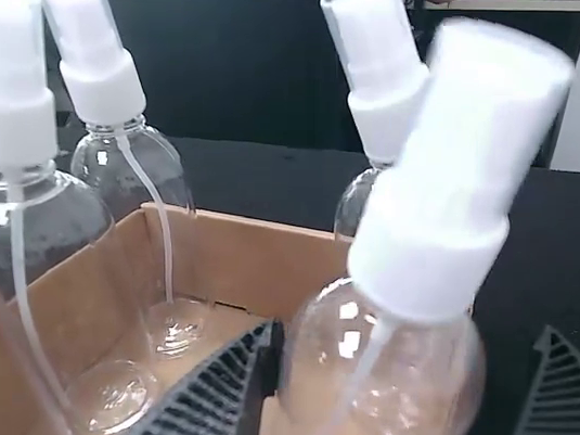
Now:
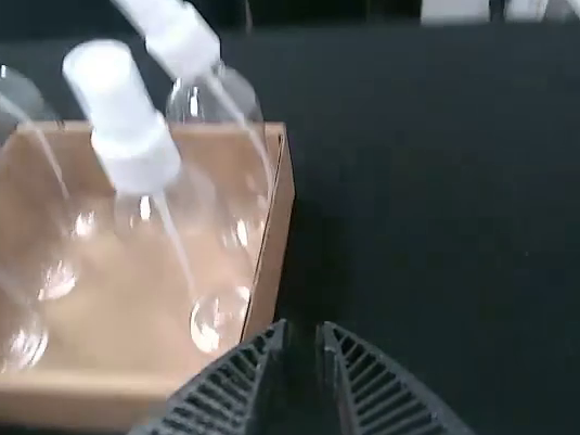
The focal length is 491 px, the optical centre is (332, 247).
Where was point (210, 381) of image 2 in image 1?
on the gripper
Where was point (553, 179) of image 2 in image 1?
out of view
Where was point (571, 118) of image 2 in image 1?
out of view
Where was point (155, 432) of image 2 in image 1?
on the gripper
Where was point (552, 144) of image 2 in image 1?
out of view
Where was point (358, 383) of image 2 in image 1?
on the gripper
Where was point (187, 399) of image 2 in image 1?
on the gripper
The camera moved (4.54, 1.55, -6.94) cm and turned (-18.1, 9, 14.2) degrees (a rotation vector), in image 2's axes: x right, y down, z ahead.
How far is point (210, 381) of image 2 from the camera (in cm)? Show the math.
Match in image 1: it moves with the camera, so can't triangulate
Depth ≈ 10.6 cm
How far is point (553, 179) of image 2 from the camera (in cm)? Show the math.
Match in image 1: out of view, so can't triangulate
Depth ≈ 30.6 cm
